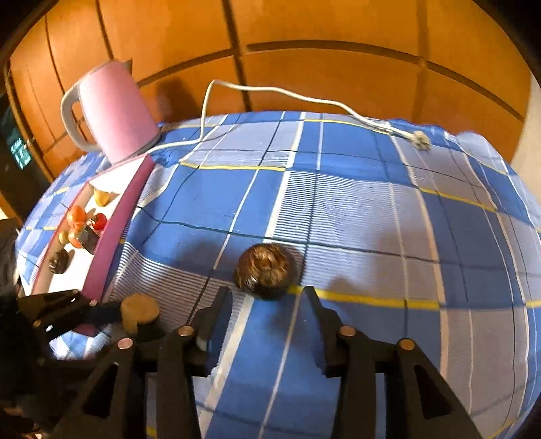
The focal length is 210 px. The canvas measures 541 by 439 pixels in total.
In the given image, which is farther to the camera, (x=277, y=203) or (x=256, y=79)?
(x=256, y=79)

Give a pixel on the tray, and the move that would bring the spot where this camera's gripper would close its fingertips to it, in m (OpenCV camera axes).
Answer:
[115, 230], offset (-0.188, -0.044, 0.079)

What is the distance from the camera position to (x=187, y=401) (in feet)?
0.144

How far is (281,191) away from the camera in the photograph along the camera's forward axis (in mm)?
235

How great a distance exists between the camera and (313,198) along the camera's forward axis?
0.222 meters

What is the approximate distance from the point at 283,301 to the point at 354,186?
6.19 inches

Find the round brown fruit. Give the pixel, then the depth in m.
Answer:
(265, 270), 0.150 m

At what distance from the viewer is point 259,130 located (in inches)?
13.35

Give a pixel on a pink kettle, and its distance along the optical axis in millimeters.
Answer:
(115, 111), 274 millimeters

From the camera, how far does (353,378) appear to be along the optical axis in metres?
0.049

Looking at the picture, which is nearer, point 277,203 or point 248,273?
point 248,273

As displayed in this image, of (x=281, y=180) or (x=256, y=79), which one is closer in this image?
(x=281, y=180)

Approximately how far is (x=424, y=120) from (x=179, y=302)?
1.792ft

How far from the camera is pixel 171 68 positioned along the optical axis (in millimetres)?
343

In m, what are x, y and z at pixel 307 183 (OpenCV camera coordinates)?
(0.048, -0.062, 0.238)

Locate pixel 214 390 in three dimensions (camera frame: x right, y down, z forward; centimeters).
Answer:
(-3.6, 10.9, 11.4)

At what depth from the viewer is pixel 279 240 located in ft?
0.638

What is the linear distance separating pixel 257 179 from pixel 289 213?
7.1cm

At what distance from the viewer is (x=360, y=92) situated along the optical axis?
0.317 m

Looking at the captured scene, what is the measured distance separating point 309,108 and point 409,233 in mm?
341
